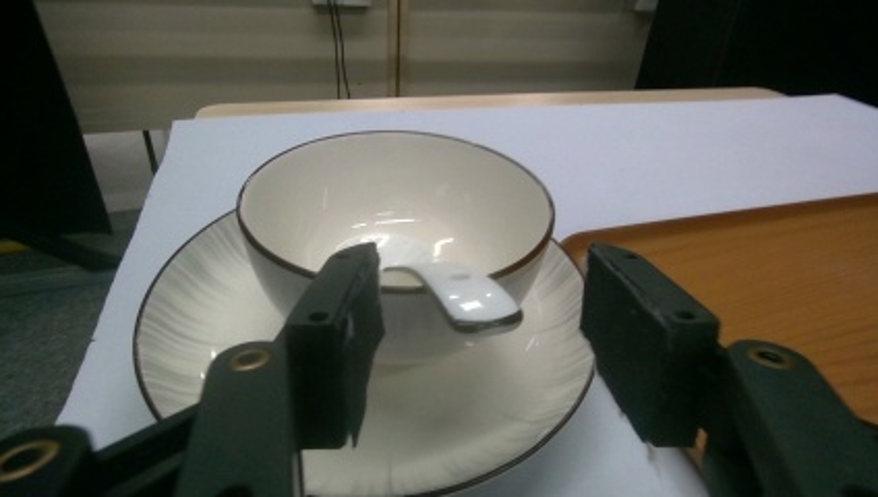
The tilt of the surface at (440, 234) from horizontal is 35°.
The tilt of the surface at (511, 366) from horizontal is 17°.
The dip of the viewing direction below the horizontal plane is 37°.
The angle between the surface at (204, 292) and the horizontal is 41°.
